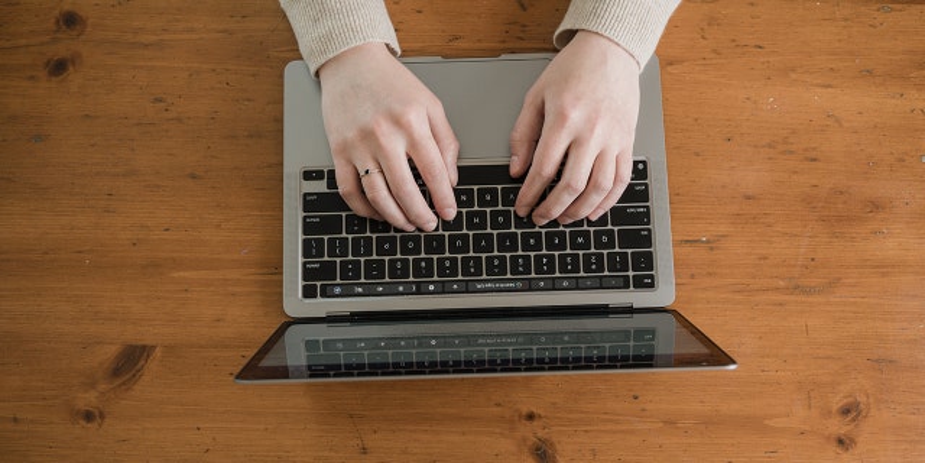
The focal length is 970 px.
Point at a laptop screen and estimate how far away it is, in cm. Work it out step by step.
Location: (483, 349)
Opposite edges: (244, 366), (730, 358)
Apparent size = √((730 − 244)² + (366 − 358)²) = 486 px
True size ≈ 33.9 cm
Distance from the camera = focal length × true size / apparent size = 970 × 33.9 / 486 = 67.7 cm
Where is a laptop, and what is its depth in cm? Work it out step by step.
Location: (474, 258)
Opposite edges: (284, 249), (669, 266)
Apparent size = √((669 − 284)² + (266 − 249)²) = 385 px
True size ≈ 28.8 cm
Distance from the camera = focal length × true size / apparent size = 970 × 28.8 / 385 = 72.6 cm
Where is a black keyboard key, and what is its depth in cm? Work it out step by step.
Location: (486, 175)
Opposite edges: (457, 171), (522, 180)
Apparent size = √((522 − 457)² + (180 − 171)²) = 66 px
True size ≈ 5.0 cm
Distance from the camera = focal length × true size / apparent size = 970 × 5.0 / 66 = 73.5 cm
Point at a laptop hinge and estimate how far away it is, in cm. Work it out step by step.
Location: (477, 313)
Opposite edges: (327, 319), (630, 310)
Apparent size = √((630 − 327)² + (319 − 310)²) = 303 px
True size ≈ 22.7 cm
Distance from the camera = focal length × true size / apparent size = 970 × 22.7 / 303 = 72.7 cm
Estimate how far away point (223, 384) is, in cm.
74.3
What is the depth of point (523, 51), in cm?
78.3
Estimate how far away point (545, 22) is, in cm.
78.9
